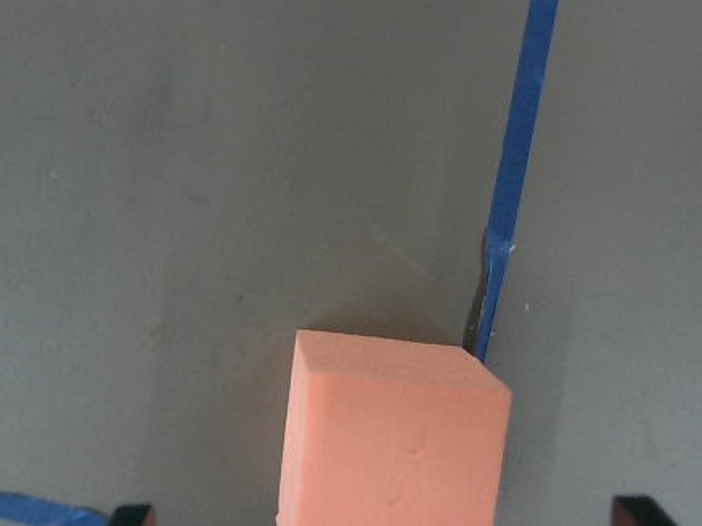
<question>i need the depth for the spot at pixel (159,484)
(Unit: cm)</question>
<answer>26.1</answer>
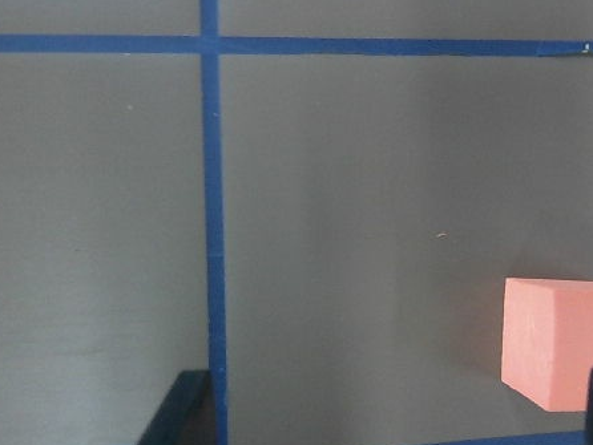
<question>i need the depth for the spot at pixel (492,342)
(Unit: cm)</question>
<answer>36.1</answer>
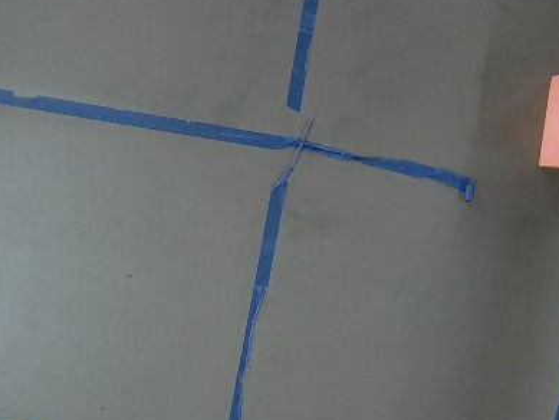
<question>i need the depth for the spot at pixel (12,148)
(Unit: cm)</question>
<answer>44.8</answer>
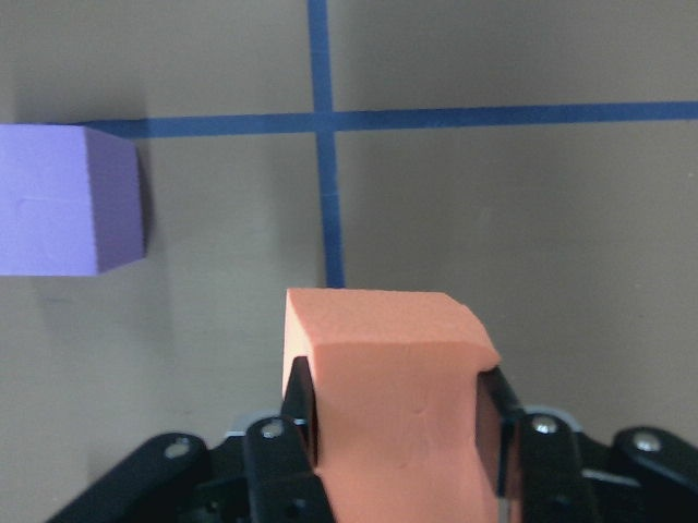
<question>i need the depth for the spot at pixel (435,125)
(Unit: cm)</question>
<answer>26.5</answer>
